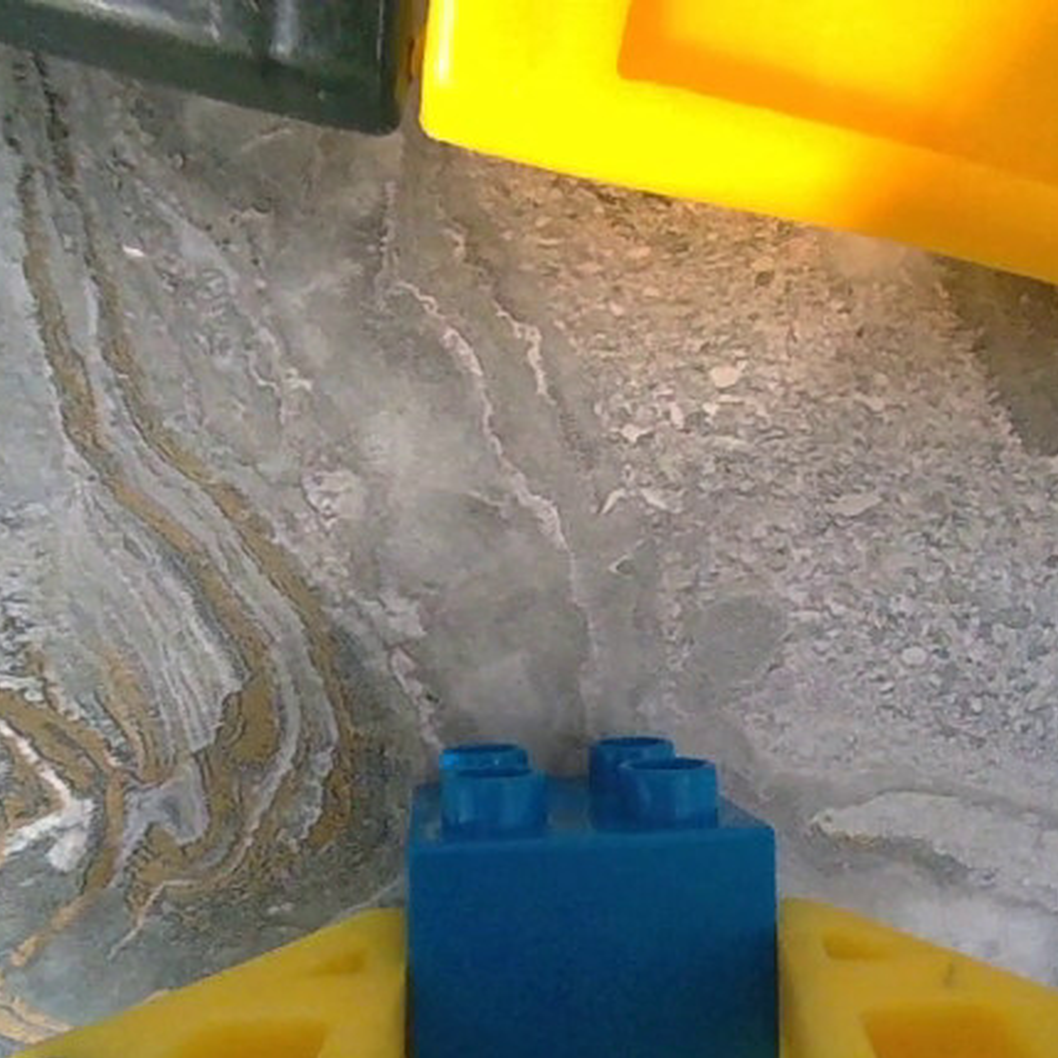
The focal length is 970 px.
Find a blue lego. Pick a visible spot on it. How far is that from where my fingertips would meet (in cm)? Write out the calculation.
Where the fingertips would meet: pixel (591, 957), depth ≈ 9.3 cm
Blue lego: pixel (590, 918), depth ≈ 8.3 cm
Ahead = object depth - fingertip depth = 8.3 - 9.3 = -1.0 cm
Right of the fingertips ≈ 0.0 cm
Down from the fingertips ≈ -0.7 cm
Straight-line distance = √(ahead² + right² + down²) = √((-1.0)² + 0.0² + (-0.7)²) = 1.2 cm
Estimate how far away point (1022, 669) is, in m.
0.124
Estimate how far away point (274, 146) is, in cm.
10.9
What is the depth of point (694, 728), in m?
0.116
